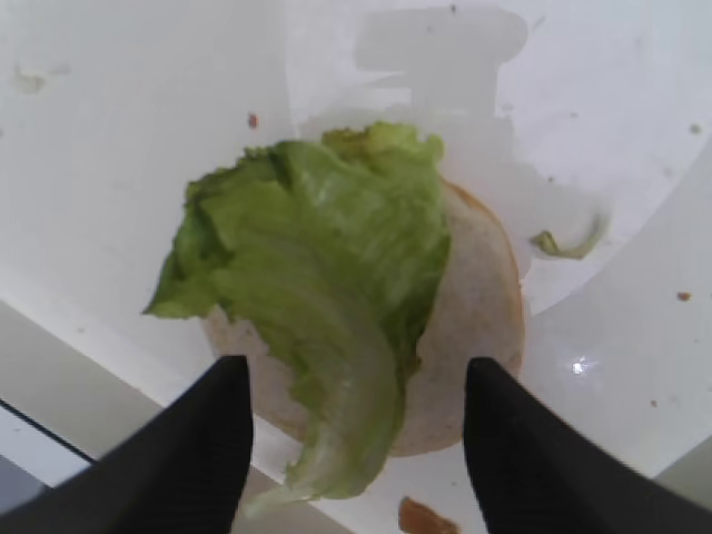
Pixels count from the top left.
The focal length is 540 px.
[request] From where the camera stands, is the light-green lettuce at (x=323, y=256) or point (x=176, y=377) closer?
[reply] The light-green lettuce at (x=323, y=256).
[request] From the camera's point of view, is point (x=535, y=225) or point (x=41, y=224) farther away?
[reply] Point (x=41, y=224).
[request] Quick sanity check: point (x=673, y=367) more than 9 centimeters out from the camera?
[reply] Yes.
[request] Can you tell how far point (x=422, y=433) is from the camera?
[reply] 15.8 centimeters.
